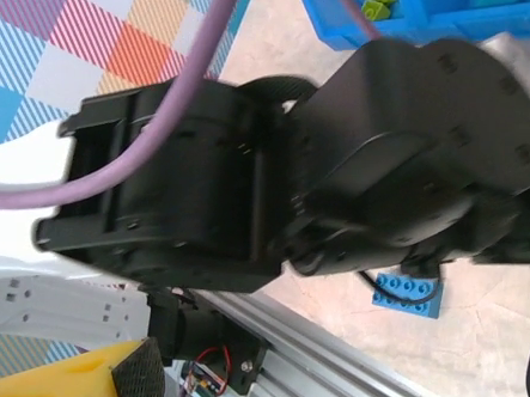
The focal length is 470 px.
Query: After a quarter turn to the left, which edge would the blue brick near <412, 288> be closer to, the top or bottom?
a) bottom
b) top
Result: b
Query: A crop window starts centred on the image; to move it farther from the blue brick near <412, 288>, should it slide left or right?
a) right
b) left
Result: b
